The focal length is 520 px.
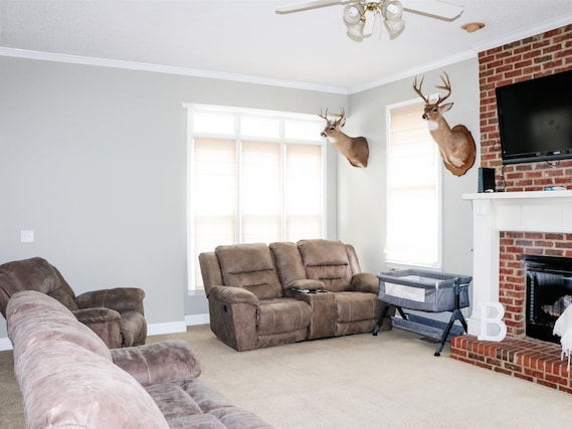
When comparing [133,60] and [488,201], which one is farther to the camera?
[133,60]

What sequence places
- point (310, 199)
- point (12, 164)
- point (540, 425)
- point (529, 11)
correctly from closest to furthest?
point (540, 425), point (529, 11), point (12, 164), point (310, 199)

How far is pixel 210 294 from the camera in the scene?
17.3ft

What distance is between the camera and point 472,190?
5.04 meters

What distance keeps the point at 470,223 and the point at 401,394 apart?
2074 mm

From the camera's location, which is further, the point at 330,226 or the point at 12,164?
the point at 330,226

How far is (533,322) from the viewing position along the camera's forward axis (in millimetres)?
4516

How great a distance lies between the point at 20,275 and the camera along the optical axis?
397cm

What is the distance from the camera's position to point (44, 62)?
512 cm

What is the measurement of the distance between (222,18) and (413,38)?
5.72 ft

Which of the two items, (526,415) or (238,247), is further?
(238,247)

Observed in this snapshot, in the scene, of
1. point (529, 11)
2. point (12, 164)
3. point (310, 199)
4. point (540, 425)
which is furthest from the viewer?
point (310, 199)

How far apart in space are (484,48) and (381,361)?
3.04m

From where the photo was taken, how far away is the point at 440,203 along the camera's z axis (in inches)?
211

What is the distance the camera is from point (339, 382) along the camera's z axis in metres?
3.96

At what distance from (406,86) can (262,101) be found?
5.62ft

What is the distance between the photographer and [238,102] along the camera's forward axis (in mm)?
6125

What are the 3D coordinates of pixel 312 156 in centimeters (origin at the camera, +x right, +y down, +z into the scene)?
(34, -77, 680)

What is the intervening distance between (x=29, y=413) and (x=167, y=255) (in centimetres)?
457

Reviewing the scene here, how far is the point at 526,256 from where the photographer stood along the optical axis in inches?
180

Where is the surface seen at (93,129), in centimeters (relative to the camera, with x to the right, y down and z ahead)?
(-198, -88, 535)

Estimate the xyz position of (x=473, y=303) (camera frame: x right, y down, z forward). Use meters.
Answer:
(1.74, 0.83, 4.75)

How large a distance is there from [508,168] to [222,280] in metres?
2.98
